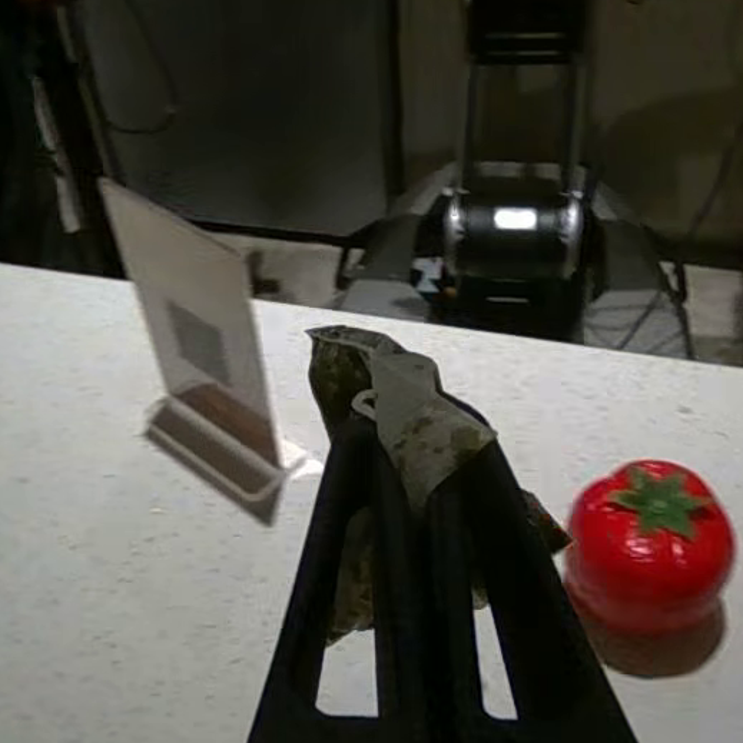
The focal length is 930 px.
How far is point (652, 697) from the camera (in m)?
0.424
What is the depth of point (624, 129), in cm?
163.7
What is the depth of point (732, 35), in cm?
147.5
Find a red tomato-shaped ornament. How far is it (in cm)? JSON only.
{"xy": [650, 541], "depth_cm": 40.7}
